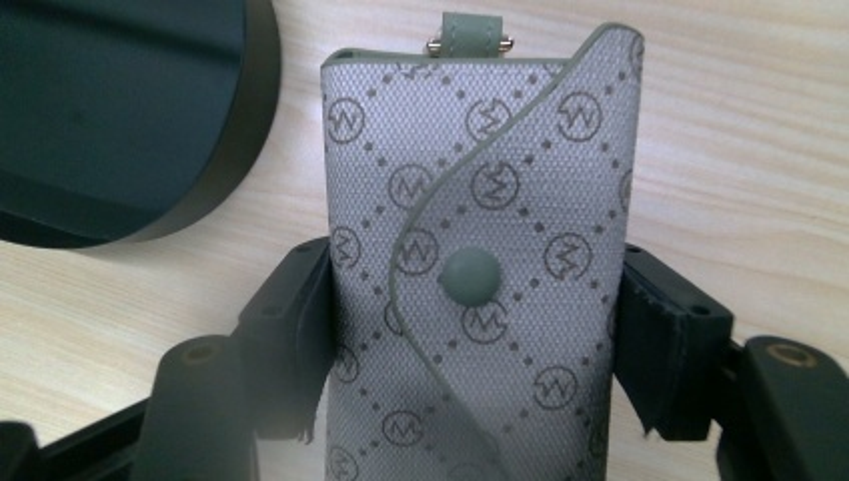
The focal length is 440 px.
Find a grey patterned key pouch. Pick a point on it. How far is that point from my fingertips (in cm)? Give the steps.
Where the fingertips would meet: pixel (458, 265), depth ≈ 11.2 cm
Grey patterned key pouch: pixel (481, 143), depth ≈ 7.1 cm
Ahead = object depth − fingertip depth = 7.1 − 11.2 = -4.1 cm
Right of the fingertips ≈ 0.1 cm
Down from the fingertips ≈ -2.2 cm
Distance = √(ahead² + right² + down²) = √((-4.1)² + 0.1² + (-2.2)²) = 4.7 cm
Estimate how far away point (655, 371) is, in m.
0.07
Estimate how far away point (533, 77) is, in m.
0.07
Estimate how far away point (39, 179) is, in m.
0.19
